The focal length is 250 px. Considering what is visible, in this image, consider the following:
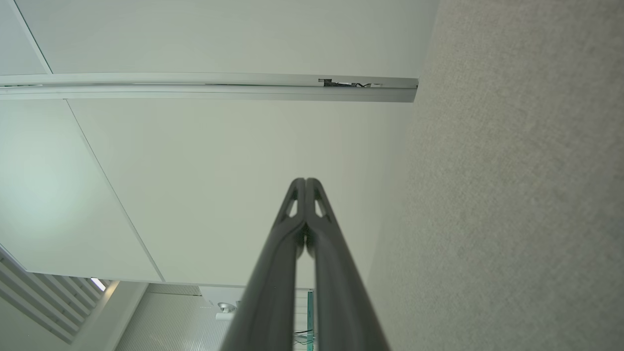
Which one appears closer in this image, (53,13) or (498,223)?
(498,223)

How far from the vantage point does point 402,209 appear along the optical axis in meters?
0.377

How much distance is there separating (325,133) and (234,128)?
27.0cm

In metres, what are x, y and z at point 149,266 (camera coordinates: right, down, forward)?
(-0.791, 0.441, 1.161)

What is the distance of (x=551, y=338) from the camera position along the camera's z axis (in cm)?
13.7

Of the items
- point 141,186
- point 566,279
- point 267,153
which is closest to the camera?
point 566,279

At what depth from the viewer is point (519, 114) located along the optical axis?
0.535ft

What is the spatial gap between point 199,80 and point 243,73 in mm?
126

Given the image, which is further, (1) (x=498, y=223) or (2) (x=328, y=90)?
(2) (x=328, y=90)

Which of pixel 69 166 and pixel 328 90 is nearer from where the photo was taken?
pixel 328 90

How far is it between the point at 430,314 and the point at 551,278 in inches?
6.68

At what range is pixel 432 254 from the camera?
0.276 metres

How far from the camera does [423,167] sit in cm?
31.0

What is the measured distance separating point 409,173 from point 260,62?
0.468 m

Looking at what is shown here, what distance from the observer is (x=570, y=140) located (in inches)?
5.07

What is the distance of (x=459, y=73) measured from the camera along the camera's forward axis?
0.774 ft

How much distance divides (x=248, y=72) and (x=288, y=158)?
0.903 ft

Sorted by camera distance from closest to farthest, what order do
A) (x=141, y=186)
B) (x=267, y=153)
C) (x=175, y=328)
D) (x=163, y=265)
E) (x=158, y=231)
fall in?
(x=267, y=153)
(x=141, y=186)
(x=158, y=231)
(x=163, y=265)
(x=175, y=328)

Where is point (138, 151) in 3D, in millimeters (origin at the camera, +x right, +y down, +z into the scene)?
(-569, -79, 780)

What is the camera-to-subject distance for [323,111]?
678 millimetres

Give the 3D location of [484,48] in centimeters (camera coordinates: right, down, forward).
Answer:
(14.5, -10.7, 19.9)

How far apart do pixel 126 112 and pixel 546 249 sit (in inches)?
36.13

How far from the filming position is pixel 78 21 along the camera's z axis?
562mm
